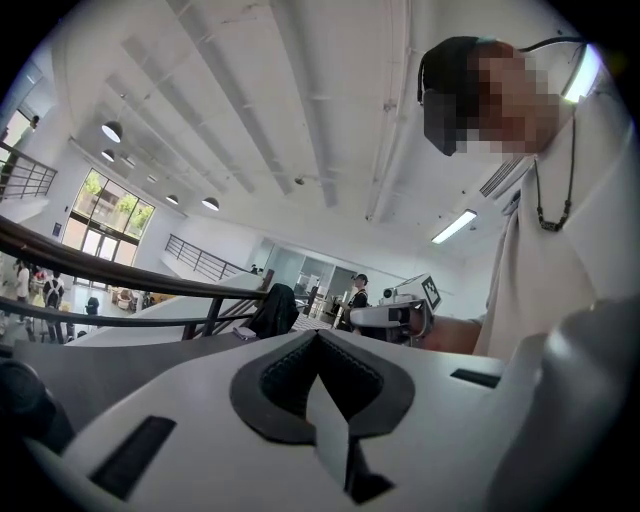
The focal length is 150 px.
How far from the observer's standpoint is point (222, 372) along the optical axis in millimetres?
47

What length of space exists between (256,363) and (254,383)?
0.045ft

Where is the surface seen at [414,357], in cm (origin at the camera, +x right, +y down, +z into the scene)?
(4.6, 5.0, 5.8)

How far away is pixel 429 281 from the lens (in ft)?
0.789

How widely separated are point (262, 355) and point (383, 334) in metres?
0.223

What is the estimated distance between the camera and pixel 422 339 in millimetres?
219

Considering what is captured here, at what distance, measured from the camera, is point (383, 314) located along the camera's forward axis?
0.675 ft

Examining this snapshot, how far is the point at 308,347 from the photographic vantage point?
9.3 centimetres

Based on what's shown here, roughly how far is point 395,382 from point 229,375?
0.223 feet

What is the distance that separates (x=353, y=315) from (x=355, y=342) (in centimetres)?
12.4

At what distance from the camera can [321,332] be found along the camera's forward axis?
0.101 meters

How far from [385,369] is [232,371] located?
6.7 cm

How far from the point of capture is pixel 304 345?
0.089 metres

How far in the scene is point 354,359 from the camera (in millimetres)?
68

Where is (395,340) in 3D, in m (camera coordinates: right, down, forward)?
(0.132, 0.147, 0.225)

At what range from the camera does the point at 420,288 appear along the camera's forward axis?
22.8cm

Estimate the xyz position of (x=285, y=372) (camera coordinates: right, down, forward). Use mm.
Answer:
(-19, 64, 69)
